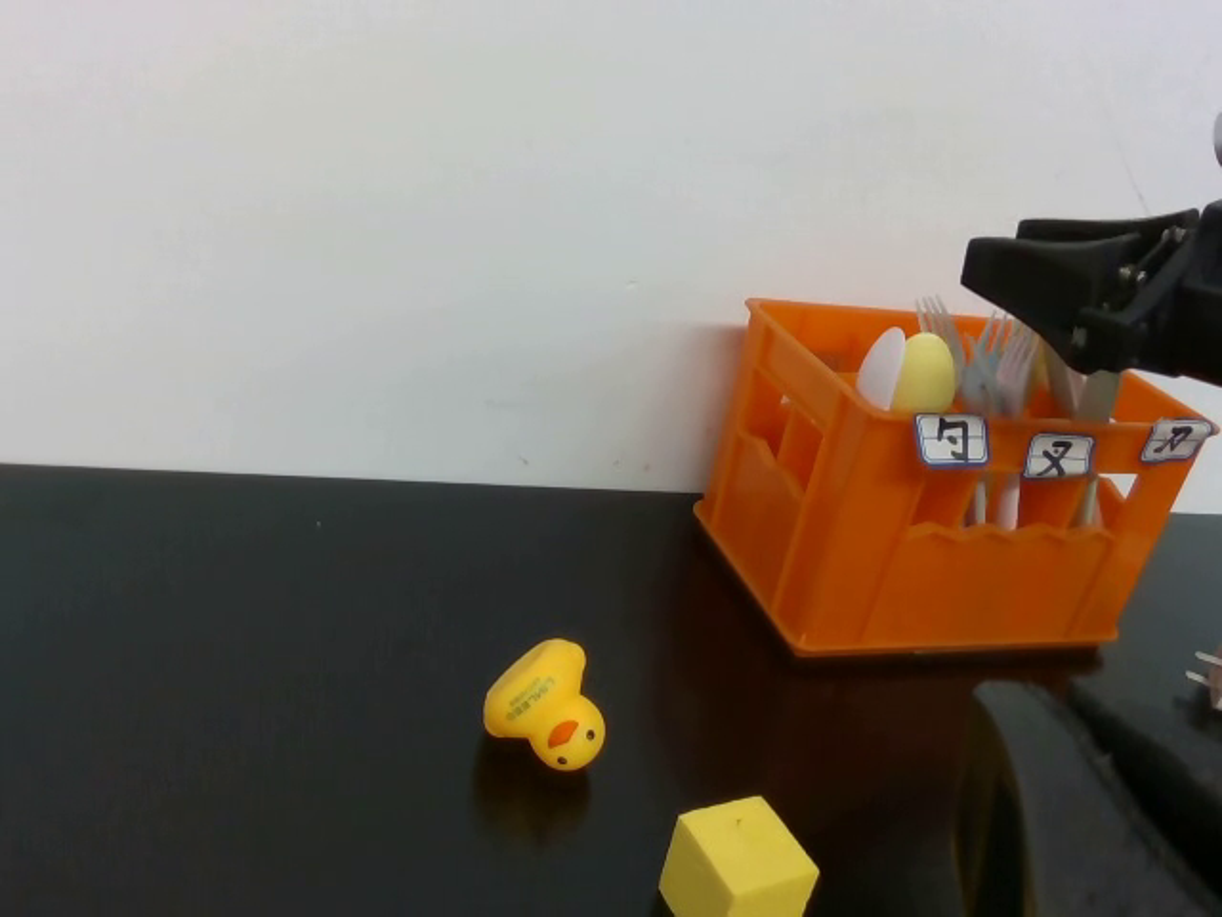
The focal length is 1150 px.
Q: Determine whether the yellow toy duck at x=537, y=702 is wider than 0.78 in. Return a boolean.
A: True
